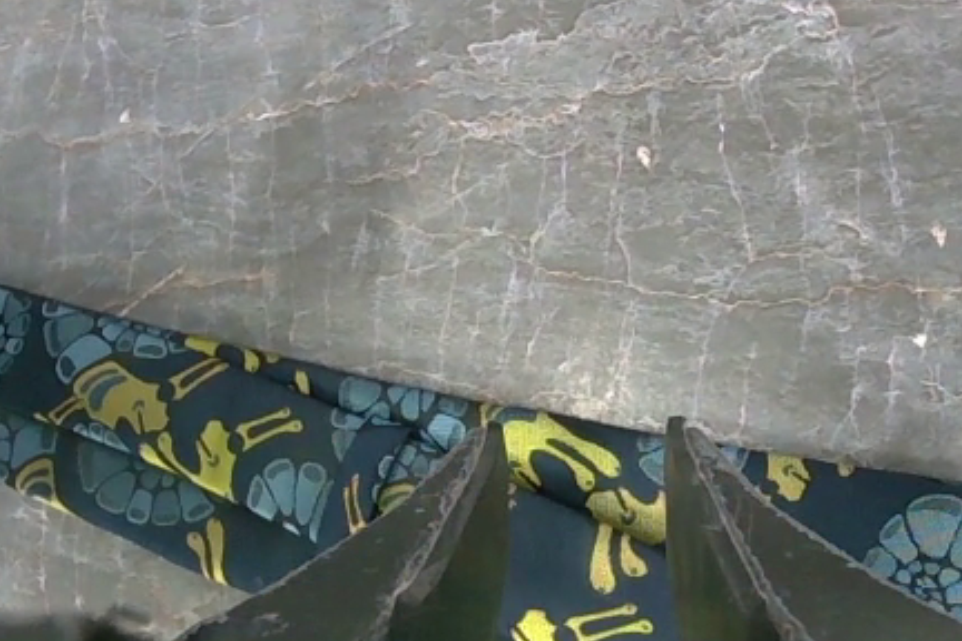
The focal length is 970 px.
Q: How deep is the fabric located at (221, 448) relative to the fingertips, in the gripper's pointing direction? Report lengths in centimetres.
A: Estimated 5.7 cm.
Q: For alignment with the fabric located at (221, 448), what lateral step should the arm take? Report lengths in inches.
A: 3.8 in to the left.
